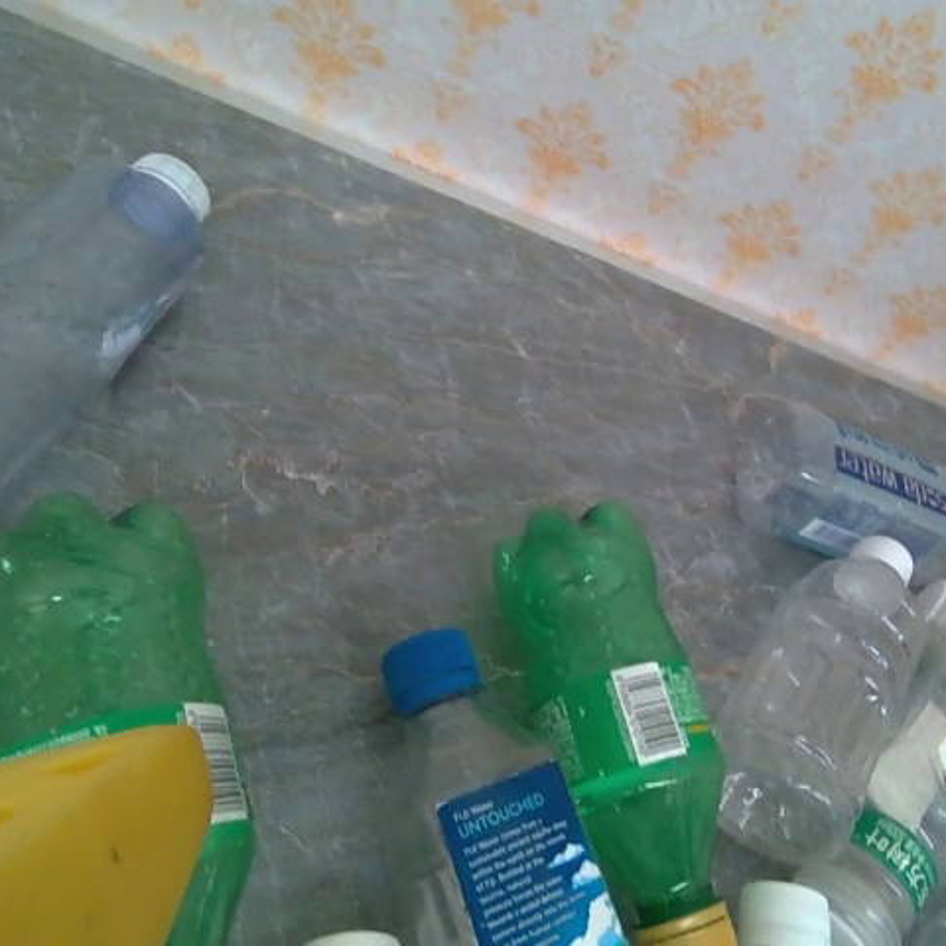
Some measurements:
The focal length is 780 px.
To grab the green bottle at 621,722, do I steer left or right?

right

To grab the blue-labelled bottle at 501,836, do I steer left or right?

left

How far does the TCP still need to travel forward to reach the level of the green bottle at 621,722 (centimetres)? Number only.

11.9

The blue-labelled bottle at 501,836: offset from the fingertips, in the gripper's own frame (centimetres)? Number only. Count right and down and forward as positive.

-2.2, 11.3, 8.0

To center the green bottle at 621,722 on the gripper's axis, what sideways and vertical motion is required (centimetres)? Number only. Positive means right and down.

1.3, 10.7

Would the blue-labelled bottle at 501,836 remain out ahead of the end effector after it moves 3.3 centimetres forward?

yes

